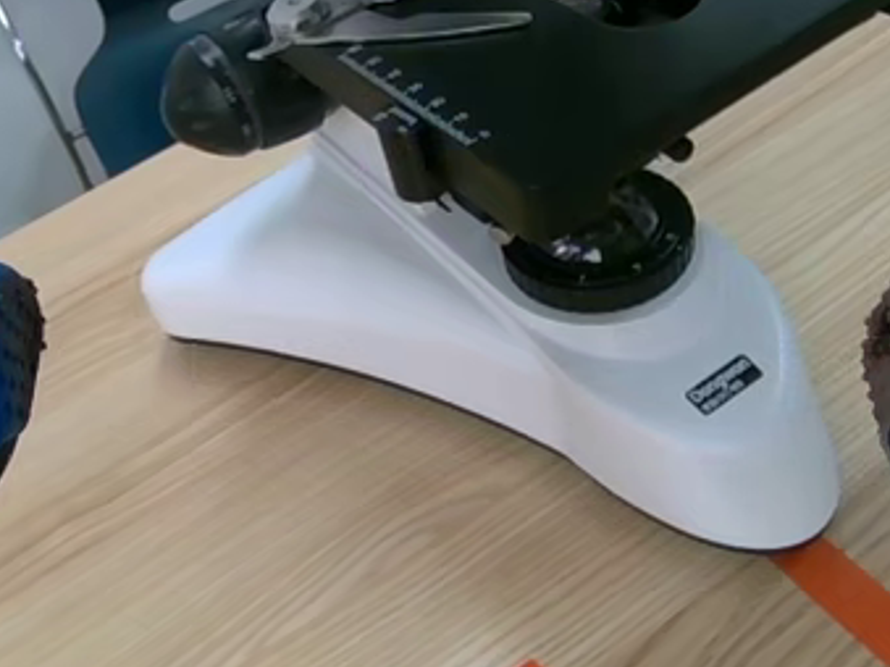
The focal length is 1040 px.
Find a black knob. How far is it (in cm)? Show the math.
Pixel: (229, 106)
Edge pixels: (185, 42), (274, 146)
Apparent span = √((274 − 185)² + (146 − 42)²) = 137 px
Physical span ≈ 4.8 cm
Depth = focal length × physical span / apparent span = 1040 × 4.8 / 137 = 36.4 cm
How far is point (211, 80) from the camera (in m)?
0.366
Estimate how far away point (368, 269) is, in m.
0.392
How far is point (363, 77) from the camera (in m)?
0.271
